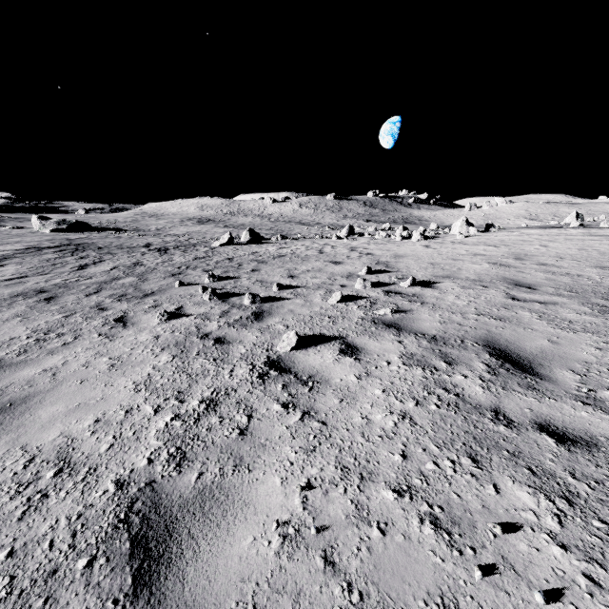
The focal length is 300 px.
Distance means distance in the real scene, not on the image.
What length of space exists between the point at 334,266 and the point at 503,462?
30.3ft

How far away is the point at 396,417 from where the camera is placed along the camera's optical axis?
109 inches

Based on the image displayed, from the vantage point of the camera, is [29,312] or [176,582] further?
[29,312]

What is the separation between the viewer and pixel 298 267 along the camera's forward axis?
11.5 m

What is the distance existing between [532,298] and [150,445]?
6.79 meters

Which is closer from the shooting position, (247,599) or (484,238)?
(247,599)

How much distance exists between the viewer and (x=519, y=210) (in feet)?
240

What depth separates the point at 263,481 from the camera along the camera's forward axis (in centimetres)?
218

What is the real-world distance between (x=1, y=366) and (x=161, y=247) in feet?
71.3

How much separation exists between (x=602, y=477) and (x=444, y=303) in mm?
4184

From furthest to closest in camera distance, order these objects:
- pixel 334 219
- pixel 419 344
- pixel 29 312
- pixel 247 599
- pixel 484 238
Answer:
pixel 334 219 > pixel 484 238 > pixel 29 312 > pixel 419 344 > pixel 247 599

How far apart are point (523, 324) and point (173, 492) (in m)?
5.17

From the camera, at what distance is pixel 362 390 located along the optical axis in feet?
10.6

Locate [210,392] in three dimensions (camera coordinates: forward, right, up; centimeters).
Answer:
(334, -103, -97)

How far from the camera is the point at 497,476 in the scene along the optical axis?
2.12 meters

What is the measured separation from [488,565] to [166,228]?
56.9 m

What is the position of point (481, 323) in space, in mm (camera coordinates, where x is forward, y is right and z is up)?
(4879, 2843, -297)

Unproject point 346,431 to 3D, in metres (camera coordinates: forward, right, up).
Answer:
(2.63, 0.37, -1.10)

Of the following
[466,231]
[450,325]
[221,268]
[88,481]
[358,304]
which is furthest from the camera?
[466,231]

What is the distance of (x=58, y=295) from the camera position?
883cm

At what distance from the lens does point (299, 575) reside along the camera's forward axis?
62.7 inches

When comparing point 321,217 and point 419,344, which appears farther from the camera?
point 321,217

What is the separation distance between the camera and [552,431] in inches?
98.9
